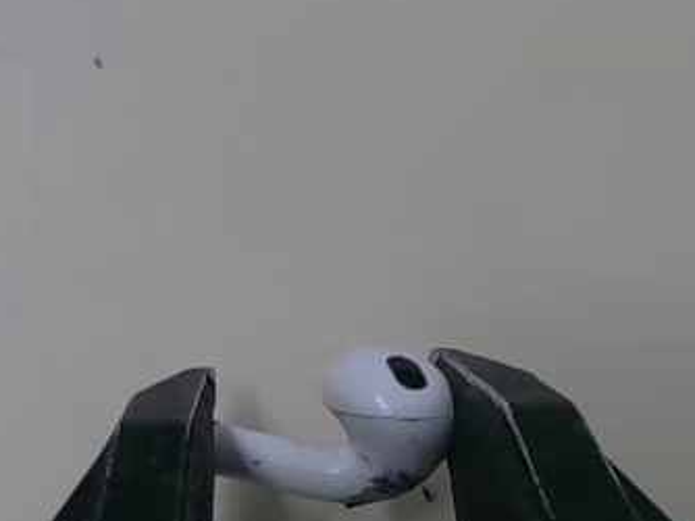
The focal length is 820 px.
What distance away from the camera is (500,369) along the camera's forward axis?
9.3 centimetres

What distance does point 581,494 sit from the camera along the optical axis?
0.069 m

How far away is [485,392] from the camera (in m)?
0.085

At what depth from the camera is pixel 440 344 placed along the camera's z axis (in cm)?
11.4

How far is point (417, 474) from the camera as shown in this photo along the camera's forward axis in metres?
0.091

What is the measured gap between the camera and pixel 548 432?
0.076m

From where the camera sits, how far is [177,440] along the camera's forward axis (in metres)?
0.074

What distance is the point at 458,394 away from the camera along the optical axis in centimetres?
9.2

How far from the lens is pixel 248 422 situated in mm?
109
